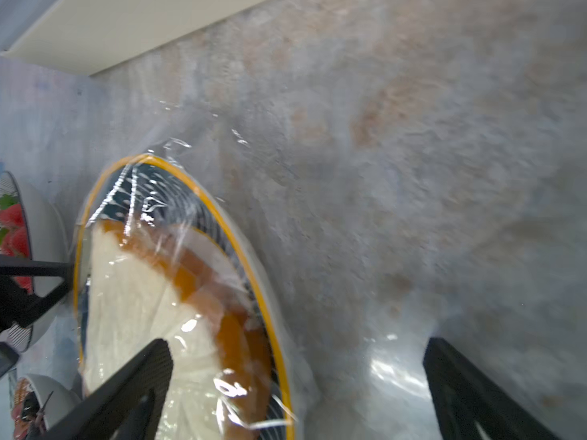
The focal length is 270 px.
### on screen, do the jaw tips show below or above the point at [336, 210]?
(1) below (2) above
1

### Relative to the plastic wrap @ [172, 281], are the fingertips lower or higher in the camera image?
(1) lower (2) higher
1

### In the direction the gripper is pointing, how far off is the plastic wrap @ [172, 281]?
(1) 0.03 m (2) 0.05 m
1

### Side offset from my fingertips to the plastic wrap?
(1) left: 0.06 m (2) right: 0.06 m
1

